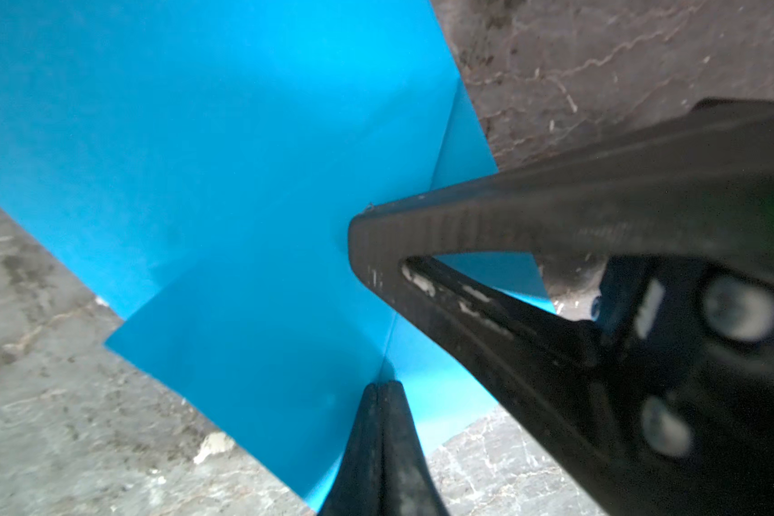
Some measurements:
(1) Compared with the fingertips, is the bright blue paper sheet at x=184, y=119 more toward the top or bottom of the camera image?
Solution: top
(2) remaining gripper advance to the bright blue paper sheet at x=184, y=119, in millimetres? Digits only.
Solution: 11
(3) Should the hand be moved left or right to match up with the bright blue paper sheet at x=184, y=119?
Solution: left
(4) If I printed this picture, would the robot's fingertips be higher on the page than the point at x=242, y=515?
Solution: yes
